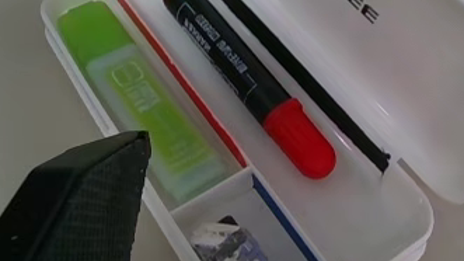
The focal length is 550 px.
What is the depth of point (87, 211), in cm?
7.5
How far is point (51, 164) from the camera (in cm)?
7.7
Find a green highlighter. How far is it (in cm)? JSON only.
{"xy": [185, 164], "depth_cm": 24.2}
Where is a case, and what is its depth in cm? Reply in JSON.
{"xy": [440, 41], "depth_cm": 18.7}
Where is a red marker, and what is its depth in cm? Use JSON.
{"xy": [269, 104], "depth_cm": 25.2}
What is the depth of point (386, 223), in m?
0.230
